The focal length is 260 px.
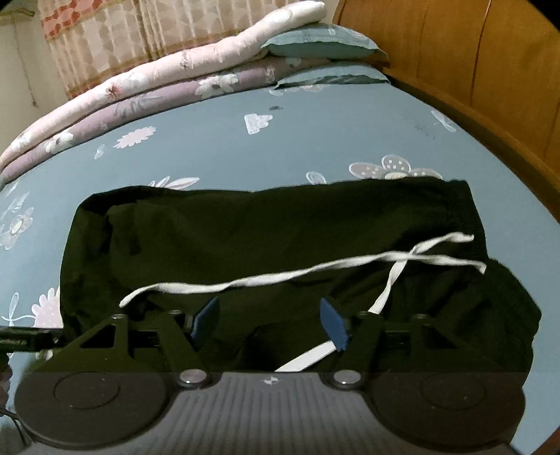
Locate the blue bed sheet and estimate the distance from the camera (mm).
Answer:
[315,140], 497 mm

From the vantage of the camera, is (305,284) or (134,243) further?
(134,243)

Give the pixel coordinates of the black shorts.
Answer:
(266,238)

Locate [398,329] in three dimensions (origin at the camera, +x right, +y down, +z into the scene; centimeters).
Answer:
(4.4, 3.1, 8.0)

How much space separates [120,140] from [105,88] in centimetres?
35.8

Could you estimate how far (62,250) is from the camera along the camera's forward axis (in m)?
0.373

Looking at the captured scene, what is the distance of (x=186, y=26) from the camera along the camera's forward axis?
1575 millimetres

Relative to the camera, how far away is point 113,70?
5.628ft

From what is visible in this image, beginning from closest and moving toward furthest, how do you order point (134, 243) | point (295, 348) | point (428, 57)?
point (295, 348) → point (134, 243) → point (428, 57)

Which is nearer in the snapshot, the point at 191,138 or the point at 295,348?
the point at 295,348

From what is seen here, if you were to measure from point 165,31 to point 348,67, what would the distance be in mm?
1845

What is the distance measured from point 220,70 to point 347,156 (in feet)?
2.246

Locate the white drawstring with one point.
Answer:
(280,277)

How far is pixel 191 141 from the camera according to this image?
0.571 metres

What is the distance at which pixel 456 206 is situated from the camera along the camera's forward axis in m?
0.261

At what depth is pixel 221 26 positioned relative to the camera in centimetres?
163.2

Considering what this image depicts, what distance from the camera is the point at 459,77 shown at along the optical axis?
17.75 inches

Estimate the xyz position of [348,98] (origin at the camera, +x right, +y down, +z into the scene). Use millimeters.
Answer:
(223, -419, 669)

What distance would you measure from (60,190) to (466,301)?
89.5 centimetres

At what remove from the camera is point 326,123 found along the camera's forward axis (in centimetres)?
55.1
